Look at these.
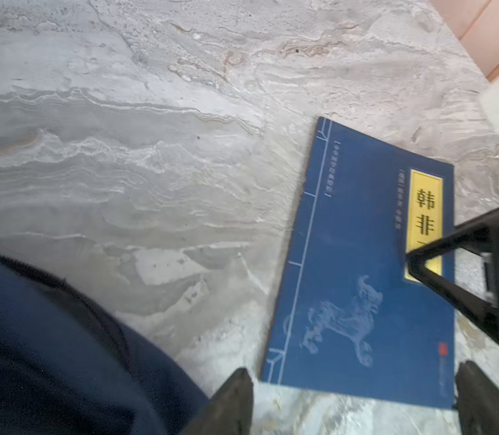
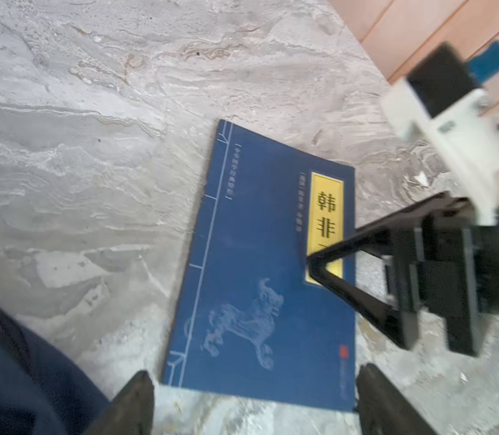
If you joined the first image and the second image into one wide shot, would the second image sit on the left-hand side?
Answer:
No.
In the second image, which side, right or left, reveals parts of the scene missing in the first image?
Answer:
Right.
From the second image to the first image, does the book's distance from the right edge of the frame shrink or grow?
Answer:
Shrink.
